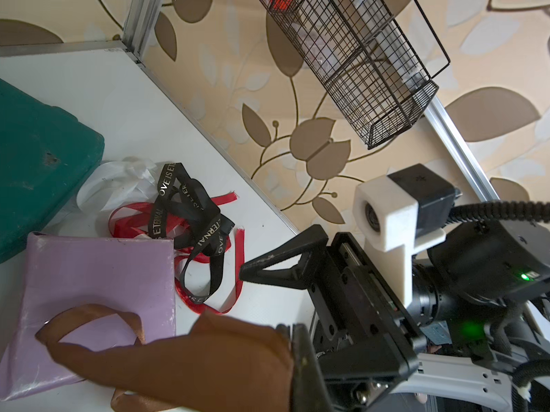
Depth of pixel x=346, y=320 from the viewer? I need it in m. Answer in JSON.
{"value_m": 0.165}
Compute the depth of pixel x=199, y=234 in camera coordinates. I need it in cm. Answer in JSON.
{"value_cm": 42.1}
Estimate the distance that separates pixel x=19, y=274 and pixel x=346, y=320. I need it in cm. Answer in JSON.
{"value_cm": 36.9}
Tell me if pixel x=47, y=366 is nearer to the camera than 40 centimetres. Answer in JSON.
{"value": true}
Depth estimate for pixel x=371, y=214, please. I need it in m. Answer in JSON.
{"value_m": 0.132}
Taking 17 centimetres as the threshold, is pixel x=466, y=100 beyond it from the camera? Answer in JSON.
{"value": true}
